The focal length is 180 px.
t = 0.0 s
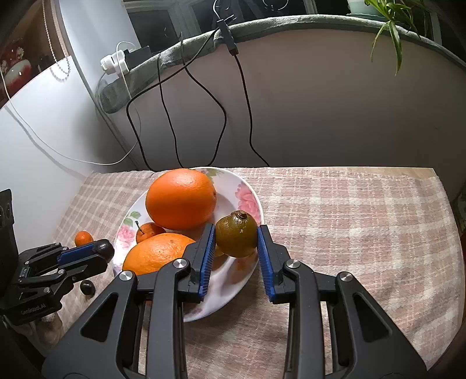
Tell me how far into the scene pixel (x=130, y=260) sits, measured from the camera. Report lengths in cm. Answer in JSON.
{"answer_cm": 10.7}
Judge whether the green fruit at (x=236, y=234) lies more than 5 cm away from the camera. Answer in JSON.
{"answer": true}
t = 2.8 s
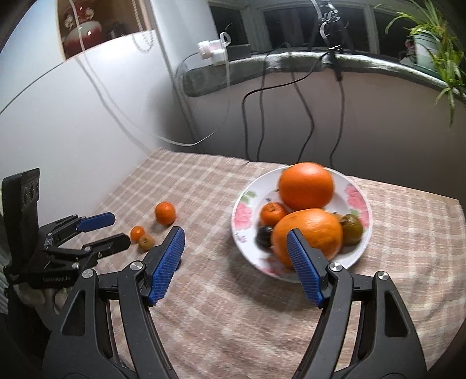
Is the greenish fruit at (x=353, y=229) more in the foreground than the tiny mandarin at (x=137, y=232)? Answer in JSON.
{"answer": true}
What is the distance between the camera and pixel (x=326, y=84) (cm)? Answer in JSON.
{"answer_cm": 29.8}
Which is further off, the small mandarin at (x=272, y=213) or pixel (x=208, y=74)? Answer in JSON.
{"answer": "pixel (x=208, y=74)"}
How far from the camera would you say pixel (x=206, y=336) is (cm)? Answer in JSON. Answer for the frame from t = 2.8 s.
{"answer_cm": 14.1}
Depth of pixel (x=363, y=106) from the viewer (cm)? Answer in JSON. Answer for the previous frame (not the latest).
{"answer_cm": 23.5}
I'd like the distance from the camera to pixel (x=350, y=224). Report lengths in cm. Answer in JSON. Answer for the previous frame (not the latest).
{"answer_cm": 15.1}
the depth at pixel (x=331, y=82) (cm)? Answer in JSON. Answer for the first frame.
{"answer_cm": 23.1}
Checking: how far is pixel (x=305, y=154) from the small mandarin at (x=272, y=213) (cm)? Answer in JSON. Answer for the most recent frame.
{"answer_cm": 29.5}
